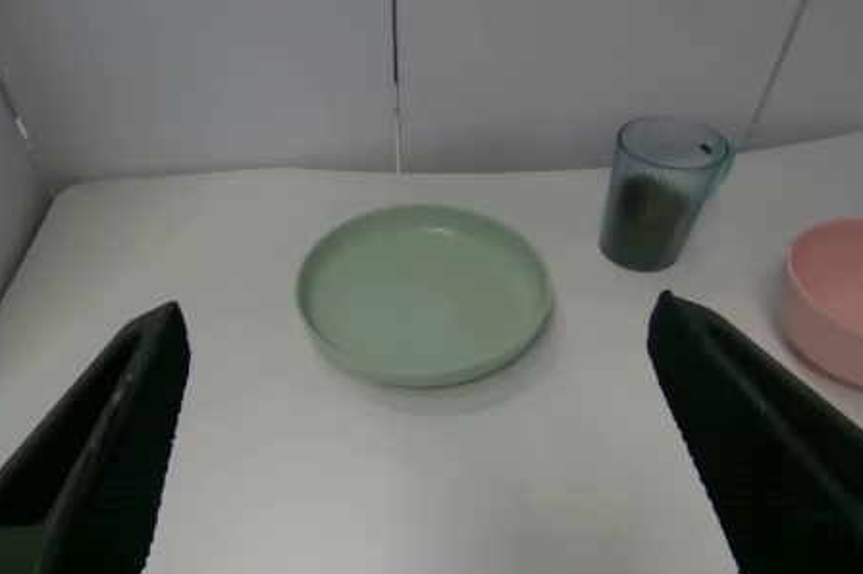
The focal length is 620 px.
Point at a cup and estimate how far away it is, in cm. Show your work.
Pixel: (665, 203)
Opposite edges: (654, 269), (680, 117)
Apparent size = √((680 - 654)² + (269 - 117)²) = 154 px
Physical size ≈ 12.9 cm
Distance from the camera = focal length × physical size / apparent size = 620 × 12.9 / 154 = 51.9 cm
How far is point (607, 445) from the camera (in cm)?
42.4
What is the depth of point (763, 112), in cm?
67.7
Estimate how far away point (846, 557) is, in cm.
7.2
